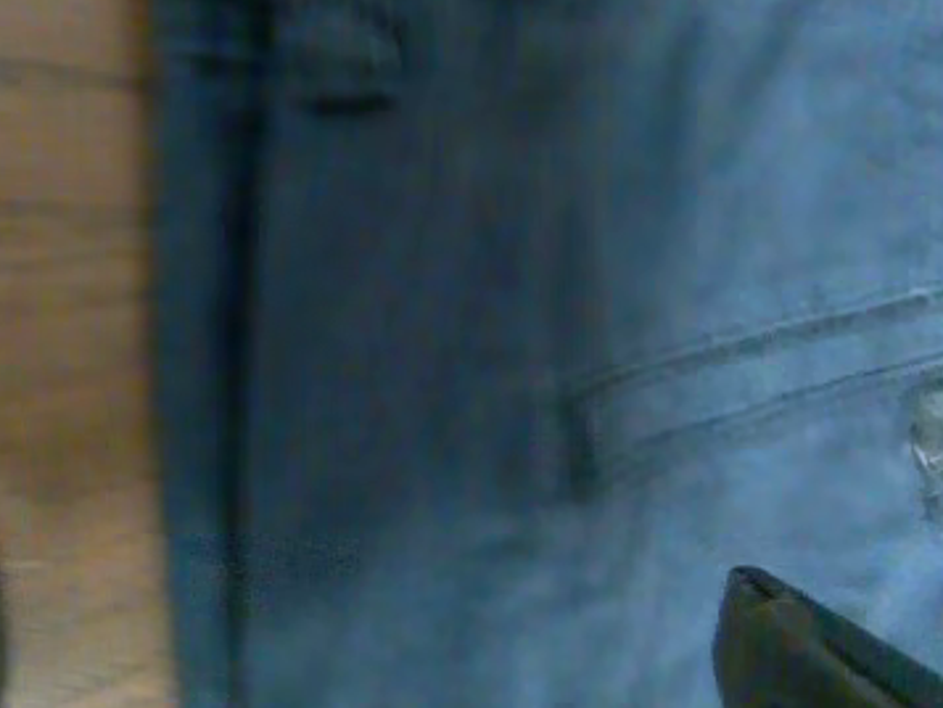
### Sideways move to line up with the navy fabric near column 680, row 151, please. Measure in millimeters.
56 millimeters right

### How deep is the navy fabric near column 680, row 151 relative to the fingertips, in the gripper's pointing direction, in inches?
3.0 inches

